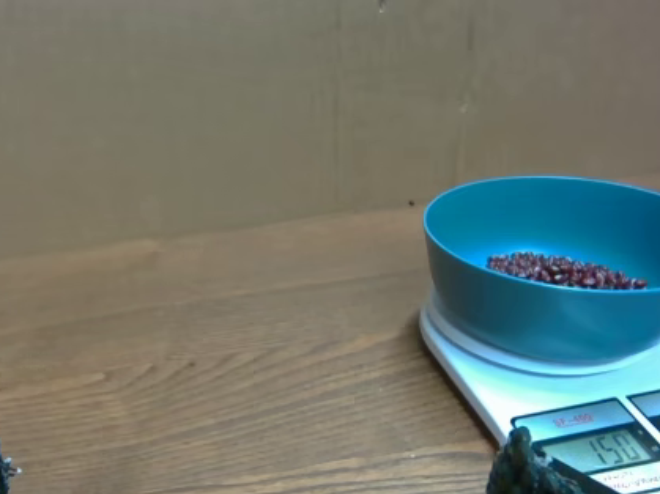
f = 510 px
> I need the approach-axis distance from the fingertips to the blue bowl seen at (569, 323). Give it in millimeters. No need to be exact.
163 millimetres
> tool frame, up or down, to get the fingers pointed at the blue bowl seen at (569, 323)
down
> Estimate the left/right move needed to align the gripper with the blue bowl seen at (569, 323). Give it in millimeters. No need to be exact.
right by 167 millimetres
